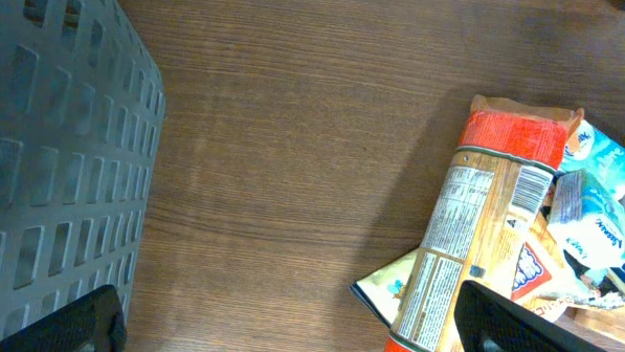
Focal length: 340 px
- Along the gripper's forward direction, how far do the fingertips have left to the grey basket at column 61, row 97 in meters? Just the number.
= 0.093
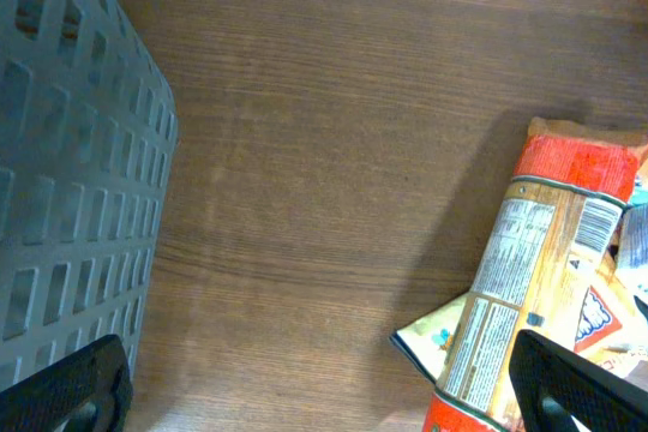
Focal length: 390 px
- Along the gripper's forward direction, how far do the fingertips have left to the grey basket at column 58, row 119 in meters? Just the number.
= 0.094
